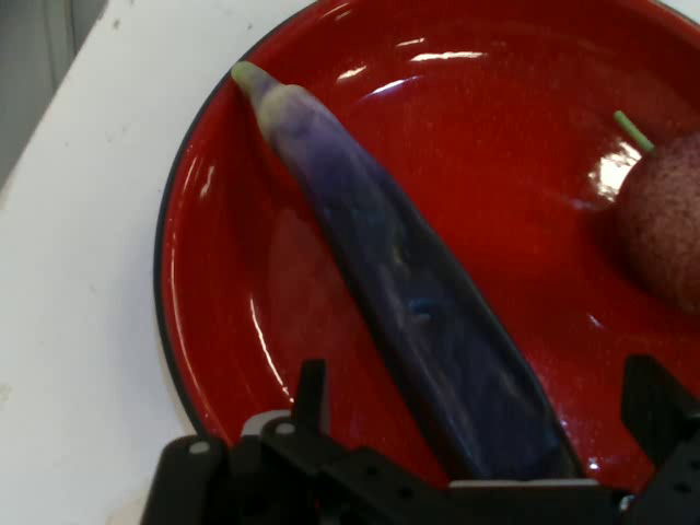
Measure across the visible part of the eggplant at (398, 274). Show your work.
Real size ~ 3.6 cm
Endpoints: (355, 299), (446, 249)
Apparent size = sqrt((446 - 355)**2 + (299 - 249)**2) = 104 px
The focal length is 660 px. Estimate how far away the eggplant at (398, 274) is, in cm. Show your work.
Depth = focal length * real size / apparent size = 660 * 3.6 / 104 = 22.8 cm
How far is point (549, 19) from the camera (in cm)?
28.0
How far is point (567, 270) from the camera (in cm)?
26.1
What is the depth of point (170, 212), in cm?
24.5
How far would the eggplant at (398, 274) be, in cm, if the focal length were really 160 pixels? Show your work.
Depth = focal length * real size / apparent size = 160 * 3.6 / 104 = 5.5 cm
